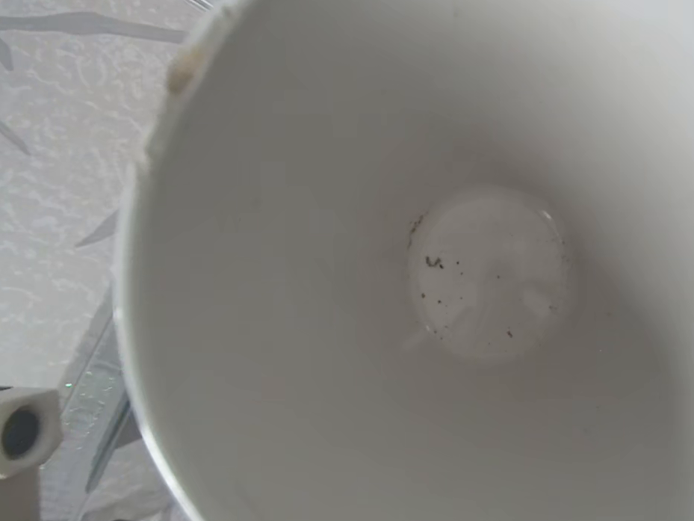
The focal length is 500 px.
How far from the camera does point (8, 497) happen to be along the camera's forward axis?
257 millimetres

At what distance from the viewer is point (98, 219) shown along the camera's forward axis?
0.687m

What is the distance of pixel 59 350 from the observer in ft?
2.198

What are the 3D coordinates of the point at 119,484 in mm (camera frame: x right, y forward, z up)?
(-264, 677, -255)

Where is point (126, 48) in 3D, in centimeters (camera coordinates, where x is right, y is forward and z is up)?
(-25.9, 70.5, 24.2)

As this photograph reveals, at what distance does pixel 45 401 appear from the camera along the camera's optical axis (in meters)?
0.271

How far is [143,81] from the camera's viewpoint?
27.89 inches

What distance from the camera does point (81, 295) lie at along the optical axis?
2.226 ft

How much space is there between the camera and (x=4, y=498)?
0.256 meters

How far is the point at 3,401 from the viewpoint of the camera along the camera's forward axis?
0.248 m

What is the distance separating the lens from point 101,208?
2.263ft

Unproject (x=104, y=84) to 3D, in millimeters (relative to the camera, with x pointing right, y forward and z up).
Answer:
(-281, 697, 197)
